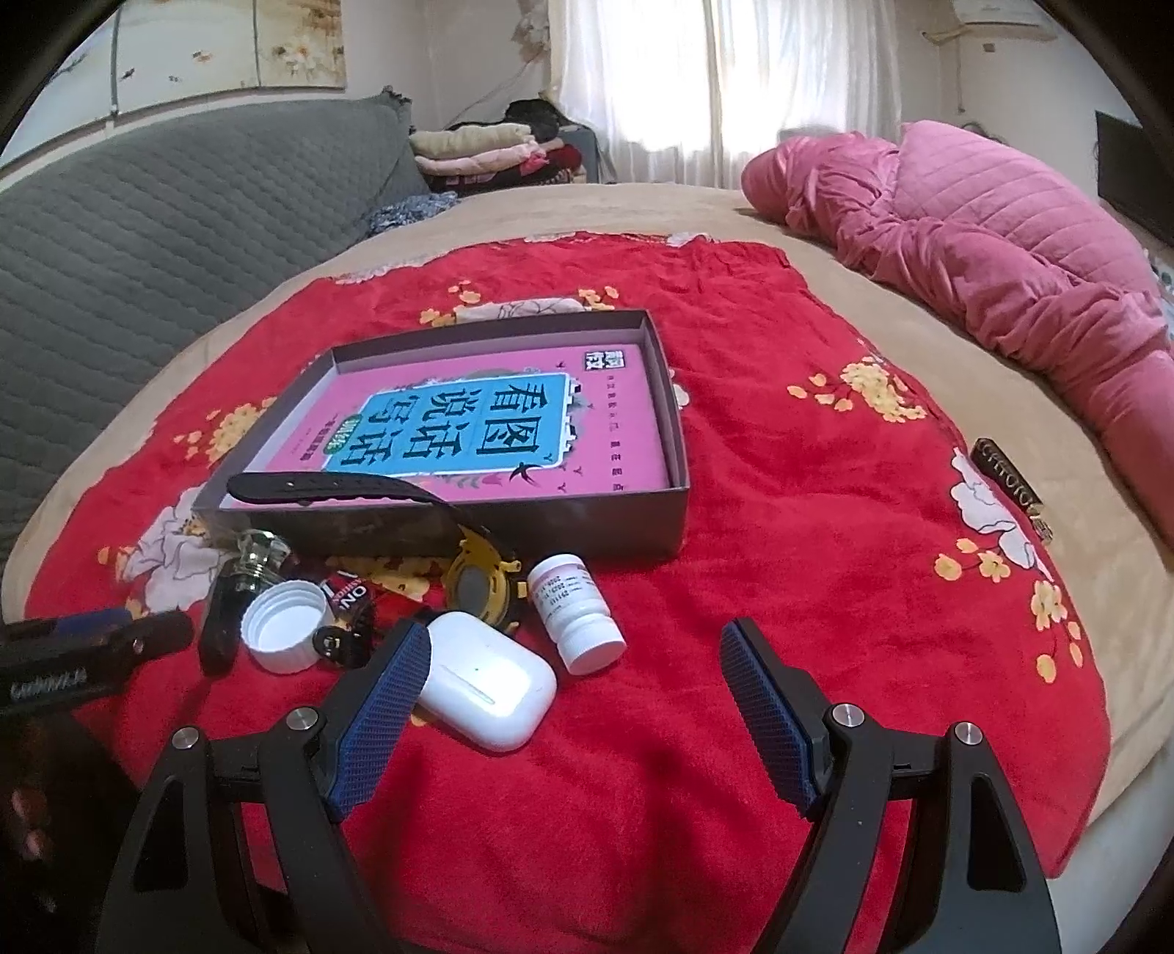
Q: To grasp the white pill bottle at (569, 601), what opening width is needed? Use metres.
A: 0.026 m
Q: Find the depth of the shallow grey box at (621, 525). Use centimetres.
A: 20.2 cm
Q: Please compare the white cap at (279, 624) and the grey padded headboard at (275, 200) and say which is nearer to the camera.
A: the white cap
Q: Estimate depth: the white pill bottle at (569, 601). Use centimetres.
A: 17.6 cm
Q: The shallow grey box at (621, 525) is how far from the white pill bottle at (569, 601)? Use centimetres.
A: 4.5 cm
